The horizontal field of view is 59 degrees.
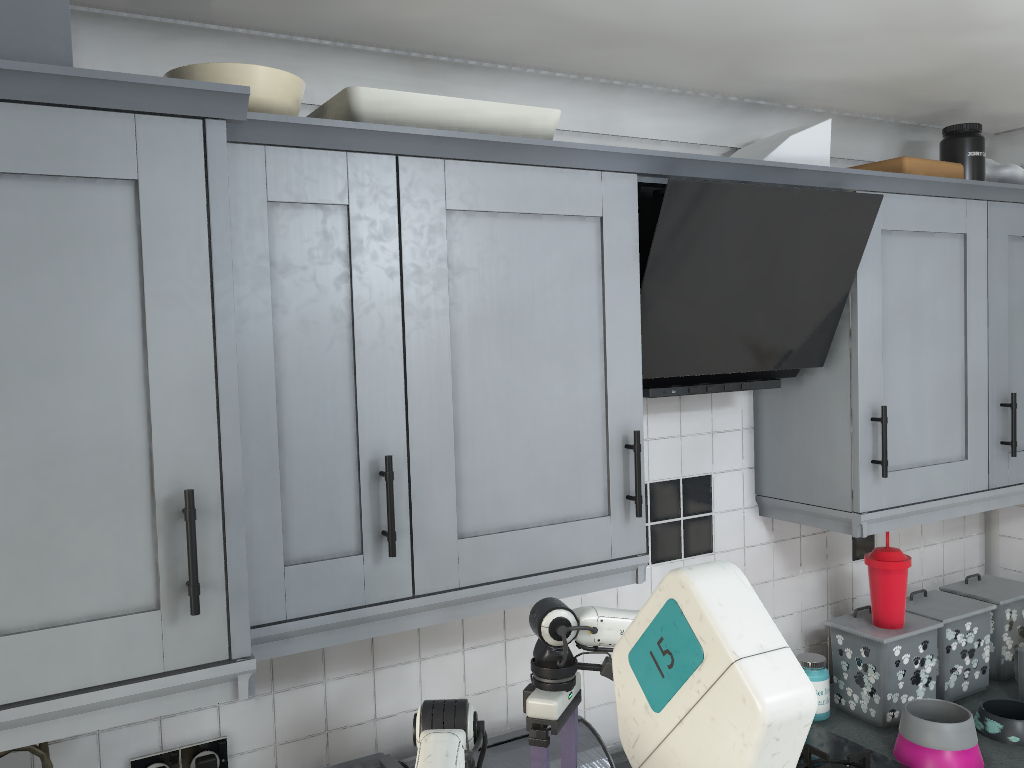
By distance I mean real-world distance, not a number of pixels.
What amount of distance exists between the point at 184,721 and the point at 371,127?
42.77 inches

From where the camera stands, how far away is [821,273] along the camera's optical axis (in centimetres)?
193.4

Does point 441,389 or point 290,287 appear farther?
point 441,389

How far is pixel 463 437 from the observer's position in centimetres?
153.3

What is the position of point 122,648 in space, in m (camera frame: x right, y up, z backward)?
(-0.492, -0.334, -1.145)

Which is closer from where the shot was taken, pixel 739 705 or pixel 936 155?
pixel 739 705

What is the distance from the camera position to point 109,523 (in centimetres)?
114.0

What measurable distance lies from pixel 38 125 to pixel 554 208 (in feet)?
2.705

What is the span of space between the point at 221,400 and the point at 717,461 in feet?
4.524

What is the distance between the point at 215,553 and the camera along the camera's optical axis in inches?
47.18

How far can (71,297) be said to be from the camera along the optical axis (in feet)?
3.644

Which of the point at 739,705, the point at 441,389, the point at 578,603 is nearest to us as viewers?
the point at 739,705

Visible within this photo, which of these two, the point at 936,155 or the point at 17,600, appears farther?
the point at 936,155

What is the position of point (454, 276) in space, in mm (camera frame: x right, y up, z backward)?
(-96, 180, -1515)

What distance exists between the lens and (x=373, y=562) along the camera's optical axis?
1449mm

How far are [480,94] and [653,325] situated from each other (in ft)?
1.949

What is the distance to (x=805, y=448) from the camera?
7.056ft

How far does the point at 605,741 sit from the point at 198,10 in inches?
67.55

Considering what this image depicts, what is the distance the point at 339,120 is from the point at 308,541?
64.5 cm

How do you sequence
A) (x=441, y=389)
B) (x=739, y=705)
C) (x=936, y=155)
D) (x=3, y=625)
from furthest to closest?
(x=936, y=155)
(x=441, y=389)
(x=3, y=625)
(x=739, y=705)

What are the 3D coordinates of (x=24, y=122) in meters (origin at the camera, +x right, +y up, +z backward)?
(-0.577, 0.310, -1.073)

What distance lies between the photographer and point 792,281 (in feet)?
6.240

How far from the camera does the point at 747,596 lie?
903 mm
